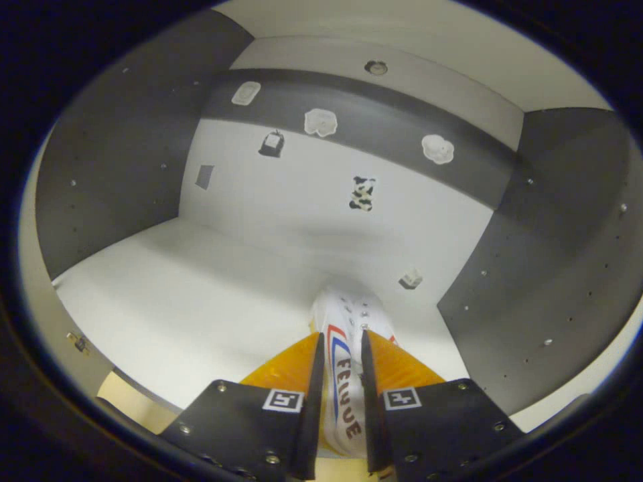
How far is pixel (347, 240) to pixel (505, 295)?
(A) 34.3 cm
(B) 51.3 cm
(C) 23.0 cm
C
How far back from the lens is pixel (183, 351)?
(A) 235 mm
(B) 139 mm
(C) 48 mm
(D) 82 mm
B
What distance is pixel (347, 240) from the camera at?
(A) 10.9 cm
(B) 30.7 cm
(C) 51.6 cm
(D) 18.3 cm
B
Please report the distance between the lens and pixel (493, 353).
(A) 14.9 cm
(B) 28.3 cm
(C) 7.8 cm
A
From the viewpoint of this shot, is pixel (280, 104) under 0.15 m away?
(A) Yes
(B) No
B
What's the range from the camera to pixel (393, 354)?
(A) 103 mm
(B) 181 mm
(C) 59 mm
A
